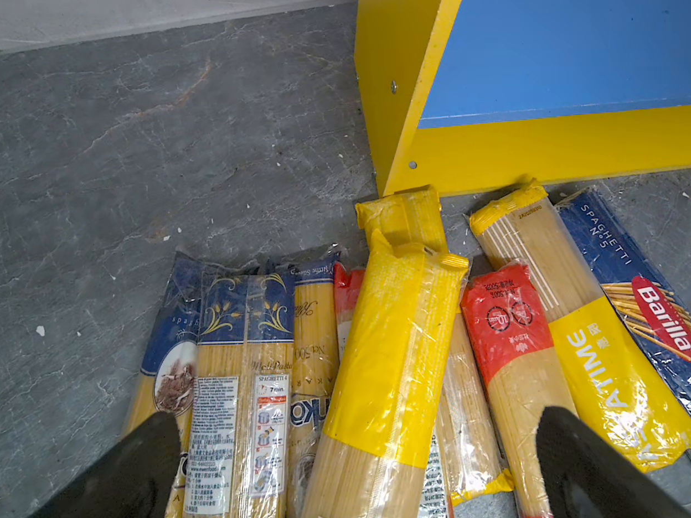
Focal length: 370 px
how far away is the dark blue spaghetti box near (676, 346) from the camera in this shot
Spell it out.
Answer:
Thirty-five centimetres
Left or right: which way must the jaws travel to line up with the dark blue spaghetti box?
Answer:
Right
